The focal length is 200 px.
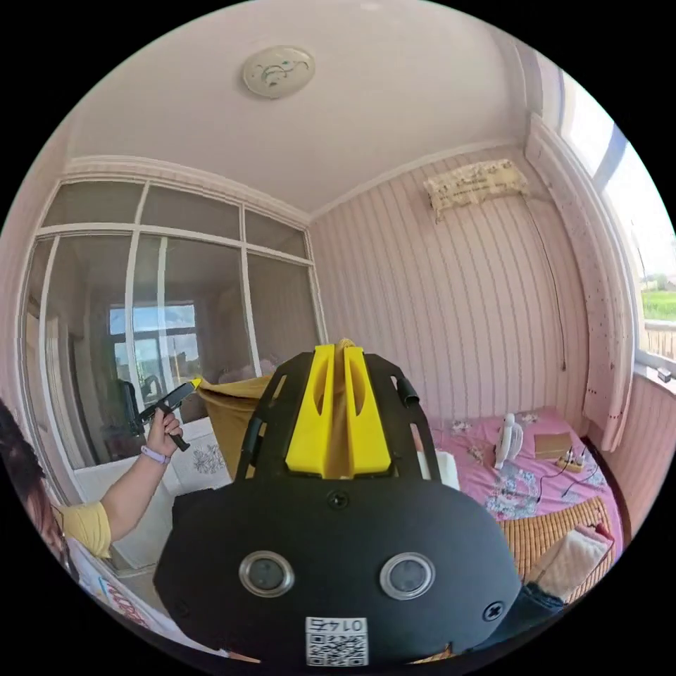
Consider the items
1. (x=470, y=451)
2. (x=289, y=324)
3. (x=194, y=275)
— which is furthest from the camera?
(x=289, y=324)

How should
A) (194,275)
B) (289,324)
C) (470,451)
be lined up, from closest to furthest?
(470,451) → (194,275) → (289,324)

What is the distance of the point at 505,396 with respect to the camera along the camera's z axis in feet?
4.589

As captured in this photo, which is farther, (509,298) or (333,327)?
(333,327)

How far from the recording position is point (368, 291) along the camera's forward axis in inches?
87.27

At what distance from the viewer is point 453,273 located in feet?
5.225

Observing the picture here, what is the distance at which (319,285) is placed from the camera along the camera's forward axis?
105.42 inches

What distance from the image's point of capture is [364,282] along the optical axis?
7.330ft

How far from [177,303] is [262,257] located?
3.675 feet

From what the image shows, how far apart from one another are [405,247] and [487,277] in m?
0.879

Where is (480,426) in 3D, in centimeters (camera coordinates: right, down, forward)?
(128.3, 71.4, 142.1)

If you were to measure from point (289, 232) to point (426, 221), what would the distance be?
1.789 metres

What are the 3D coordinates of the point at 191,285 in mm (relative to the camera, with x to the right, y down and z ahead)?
(-1374, -575, 1527)

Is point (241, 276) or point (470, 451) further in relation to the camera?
point (241, 276)

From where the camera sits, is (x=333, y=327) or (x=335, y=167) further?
(x=333, y=327)

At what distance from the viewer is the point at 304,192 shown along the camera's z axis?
6.764 feet

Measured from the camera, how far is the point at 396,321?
6.704 feet

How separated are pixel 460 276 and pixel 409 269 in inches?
20.73

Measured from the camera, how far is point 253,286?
204.6cm

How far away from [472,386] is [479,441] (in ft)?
1.835

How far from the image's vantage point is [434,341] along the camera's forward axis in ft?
5.936

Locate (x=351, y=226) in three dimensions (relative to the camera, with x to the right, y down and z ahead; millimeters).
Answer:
(170, -1509, 2233)

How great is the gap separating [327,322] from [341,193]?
175.1cm
